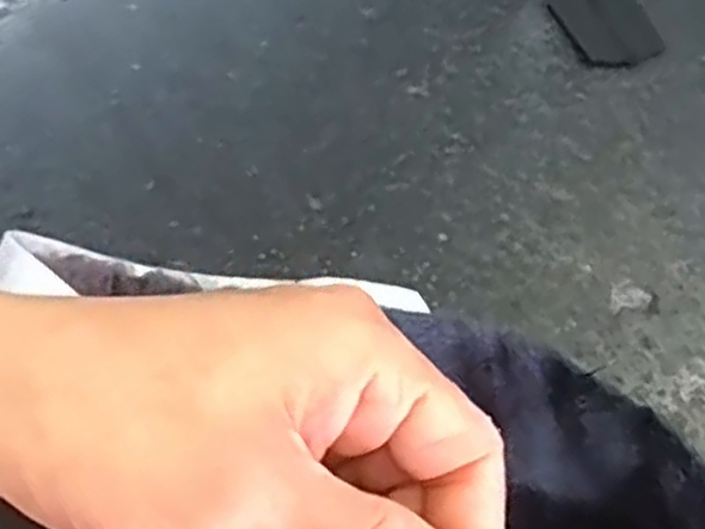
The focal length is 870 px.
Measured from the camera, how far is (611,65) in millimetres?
319

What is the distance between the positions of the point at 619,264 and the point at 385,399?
0.512ft

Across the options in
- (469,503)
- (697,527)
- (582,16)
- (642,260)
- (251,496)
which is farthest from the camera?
(582,16)

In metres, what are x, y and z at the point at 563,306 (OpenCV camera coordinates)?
(0.072, 0.014, 0.290)

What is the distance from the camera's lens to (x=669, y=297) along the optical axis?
0.943 ft

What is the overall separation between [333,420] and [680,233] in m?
0.180

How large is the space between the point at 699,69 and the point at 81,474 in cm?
26.2

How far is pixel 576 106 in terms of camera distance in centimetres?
31.5

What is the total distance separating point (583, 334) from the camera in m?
0.286

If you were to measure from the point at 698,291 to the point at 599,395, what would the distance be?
2.39 inches

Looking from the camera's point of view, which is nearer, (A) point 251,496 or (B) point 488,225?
(A) point 251,496

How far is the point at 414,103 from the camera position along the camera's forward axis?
1.051ft

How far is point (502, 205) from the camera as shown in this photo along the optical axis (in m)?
0.305

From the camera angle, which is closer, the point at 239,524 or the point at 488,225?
the point at 239,524

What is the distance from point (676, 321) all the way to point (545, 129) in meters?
0.083

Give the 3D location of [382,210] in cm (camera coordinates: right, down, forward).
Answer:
(1.2, -1.8, 31.1)

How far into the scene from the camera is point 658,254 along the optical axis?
29.3 centimetres

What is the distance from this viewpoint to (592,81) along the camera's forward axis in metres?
0.317

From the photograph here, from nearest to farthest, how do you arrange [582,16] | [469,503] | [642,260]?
[469,503] < [642,260] < [582,16]

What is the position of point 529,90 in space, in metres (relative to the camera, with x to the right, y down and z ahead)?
(0.065, -0.062, 0.317)

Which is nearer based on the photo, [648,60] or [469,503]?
[469,503]

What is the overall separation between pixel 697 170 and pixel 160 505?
231mm

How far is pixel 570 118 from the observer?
313 millimetres
